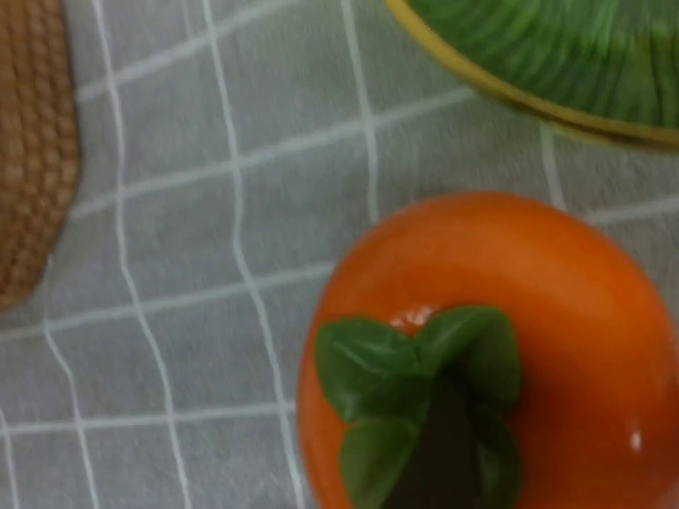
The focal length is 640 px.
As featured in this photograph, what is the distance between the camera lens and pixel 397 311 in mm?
119

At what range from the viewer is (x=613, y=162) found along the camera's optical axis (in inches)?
5.85

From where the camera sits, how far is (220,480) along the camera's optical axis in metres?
0.220

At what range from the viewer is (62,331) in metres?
0.255

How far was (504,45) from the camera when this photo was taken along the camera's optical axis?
13.8 cm

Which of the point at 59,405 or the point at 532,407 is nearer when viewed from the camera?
the point at 532,407

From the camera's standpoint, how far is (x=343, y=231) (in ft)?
0.611

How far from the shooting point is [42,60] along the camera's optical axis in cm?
23.6

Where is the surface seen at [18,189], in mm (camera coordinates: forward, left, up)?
(228, 108, 22)

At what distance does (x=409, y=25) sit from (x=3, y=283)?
7.29 inches

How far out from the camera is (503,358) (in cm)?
10.8

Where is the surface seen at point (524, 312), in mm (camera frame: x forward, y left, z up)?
(110, -32, -10)

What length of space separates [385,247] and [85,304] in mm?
161

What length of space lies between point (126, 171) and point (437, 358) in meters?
0.161

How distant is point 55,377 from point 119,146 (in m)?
0.097

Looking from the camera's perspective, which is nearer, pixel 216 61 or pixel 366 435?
pixel 366 435

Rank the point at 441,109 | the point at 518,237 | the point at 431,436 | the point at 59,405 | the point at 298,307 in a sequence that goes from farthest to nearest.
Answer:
1. the point at 59,405
2. the point at 298,307
3. the point at 441,109
4. the point at 518,237
5. the point at 431,436

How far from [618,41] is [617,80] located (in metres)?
0.015

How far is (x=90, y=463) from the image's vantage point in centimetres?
25.4

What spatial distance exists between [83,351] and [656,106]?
0.704 ft

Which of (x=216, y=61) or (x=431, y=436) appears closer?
(x=431, y=436)

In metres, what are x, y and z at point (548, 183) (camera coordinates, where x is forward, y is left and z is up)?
(0.155, -0.051, 0.018)

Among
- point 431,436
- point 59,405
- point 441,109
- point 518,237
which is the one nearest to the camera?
point 431,436
